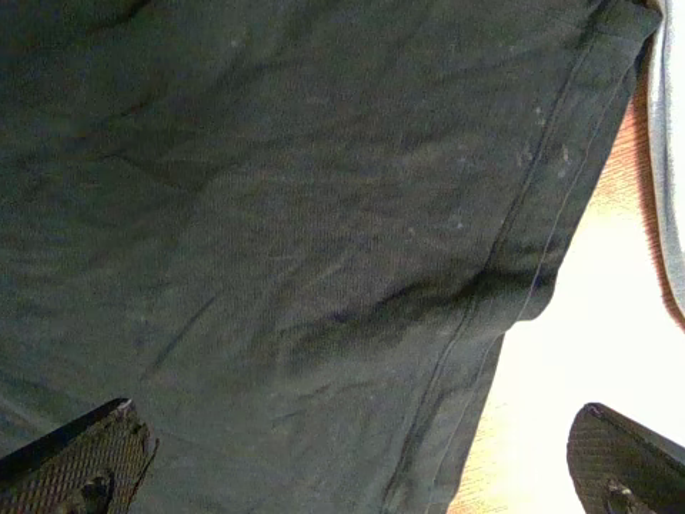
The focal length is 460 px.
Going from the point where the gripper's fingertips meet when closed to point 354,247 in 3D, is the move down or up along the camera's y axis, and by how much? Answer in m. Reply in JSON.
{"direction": "up", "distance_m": 0.039}

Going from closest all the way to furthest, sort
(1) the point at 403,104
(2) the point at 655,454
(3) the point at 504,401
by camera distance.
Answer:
(2) the point at 655,454 < (1) the point at 403,104 < (3) the point at 504,401

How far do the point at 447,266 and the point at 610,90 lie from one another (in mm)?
115

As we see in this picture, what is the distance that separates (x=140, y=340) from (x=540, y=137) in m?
0.228

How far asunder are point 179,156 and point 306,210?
0.068 meters

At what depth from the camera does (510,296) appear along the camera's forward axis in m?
0.234

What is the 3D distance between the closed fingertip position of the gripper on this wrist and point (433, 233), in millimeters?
150

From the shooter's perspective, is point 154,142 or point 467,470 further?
point 467,470

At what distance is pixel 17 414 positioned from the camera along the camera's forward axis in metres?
0.256

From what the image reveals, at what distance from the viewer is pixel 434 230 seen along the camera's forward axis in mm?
231

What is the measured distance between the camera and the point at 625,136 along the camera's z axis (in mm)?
221

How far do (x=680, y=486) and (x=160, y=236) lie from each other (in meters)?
0.227

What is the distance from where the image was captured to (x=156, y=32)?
22.1 cm

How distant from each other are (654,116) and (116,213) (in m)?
0.266

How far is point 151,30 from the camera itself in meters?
0.221

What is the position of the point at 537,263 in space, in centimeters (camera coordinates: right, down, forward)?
(9.9, 0.3, 23.2)

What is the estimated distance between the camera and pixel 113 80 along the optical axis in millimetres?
225

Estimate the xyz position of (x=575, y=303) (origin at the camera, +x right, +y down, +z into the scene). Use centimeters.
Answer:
(12.1, 2.4, 23.6)

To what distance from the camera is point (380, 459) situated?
0.828ft

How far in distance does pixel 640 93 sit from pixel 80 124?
0.895ft

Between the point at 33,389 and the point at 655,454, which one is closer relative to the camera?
the point at 655,454

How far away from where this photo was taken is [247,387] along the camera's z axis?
0.812 feet

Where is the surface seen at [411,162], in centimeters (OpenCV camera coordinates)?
(3.4, -4.7, 22.6)

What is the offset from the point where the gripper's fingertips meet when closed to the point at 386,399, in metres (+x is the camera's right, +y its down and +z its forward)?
(0.021, 0.041, 0.151)

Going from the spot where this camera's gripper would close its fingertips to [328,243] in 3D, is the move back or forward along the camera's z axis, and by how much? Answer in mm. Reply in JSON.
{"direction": "forward", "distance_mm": 139}

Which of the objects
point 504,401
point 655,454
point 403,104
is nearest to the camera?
point 655,454

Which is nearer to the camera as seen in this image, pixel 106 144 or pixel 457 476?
pixel 106 144
